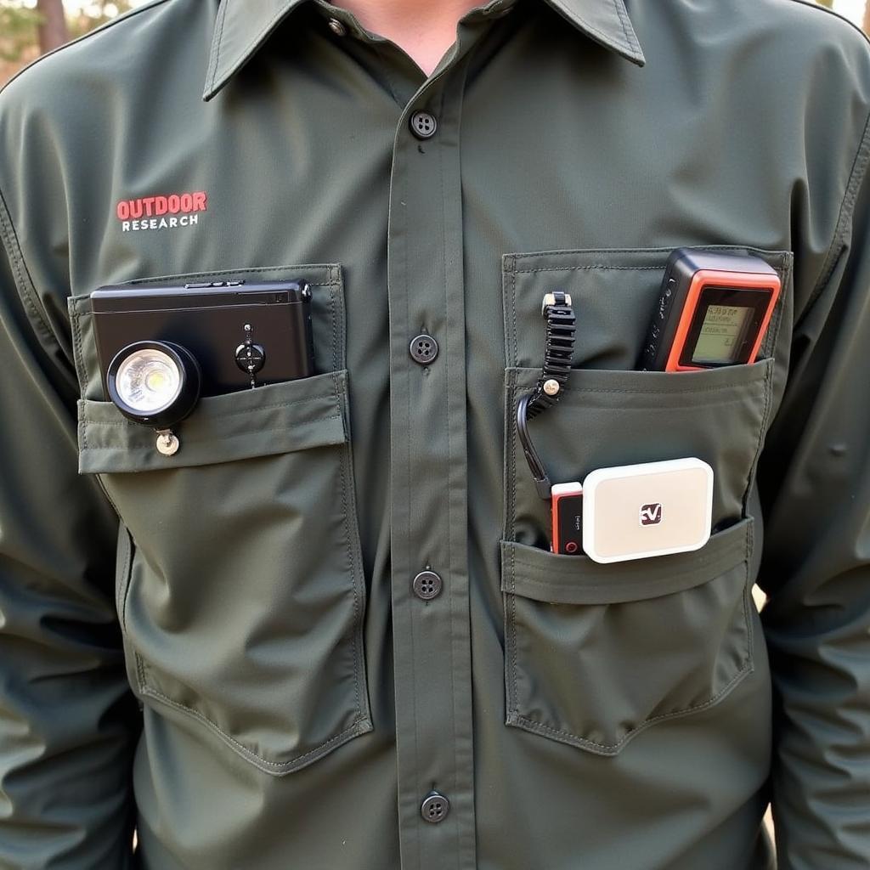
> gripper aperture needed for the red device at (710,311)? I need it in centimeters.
Approximately 6 centimeters.
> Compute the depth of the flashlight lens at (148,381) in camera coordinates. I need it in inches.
Estimated at 24 inches.
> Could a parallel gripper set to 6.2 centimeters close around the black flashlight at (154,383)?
Yes.
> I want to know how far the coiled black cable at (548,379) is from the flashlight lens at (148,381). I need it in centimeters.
Roughly 19 centimeters.
